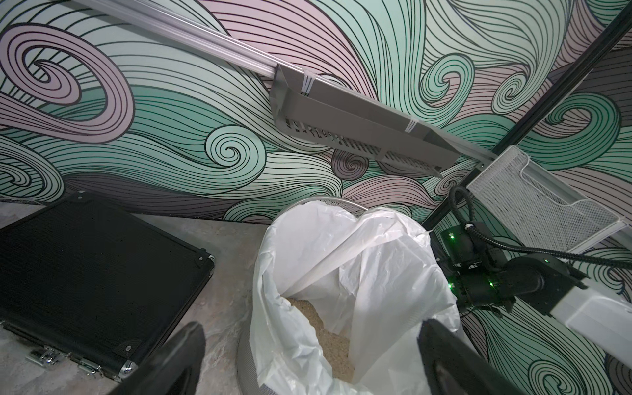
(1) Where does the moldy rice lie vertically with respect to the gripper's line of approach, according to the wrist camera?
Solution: Down 14 in.
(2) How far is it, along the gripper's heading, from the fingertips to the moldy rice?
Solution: About 9 in.
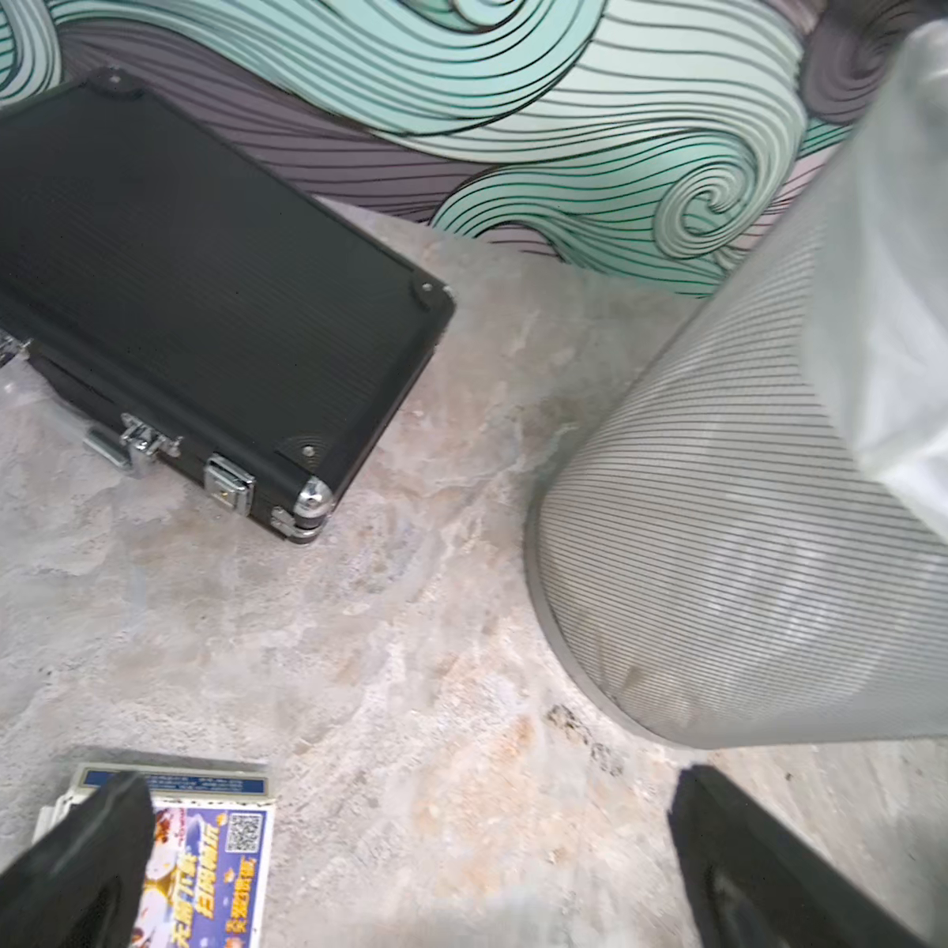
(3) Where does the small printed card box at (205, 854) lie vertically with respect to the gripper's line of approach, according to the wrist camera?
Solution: Down 6 in.
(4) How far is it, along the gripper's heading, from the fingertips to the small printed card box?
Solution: About 3 in.
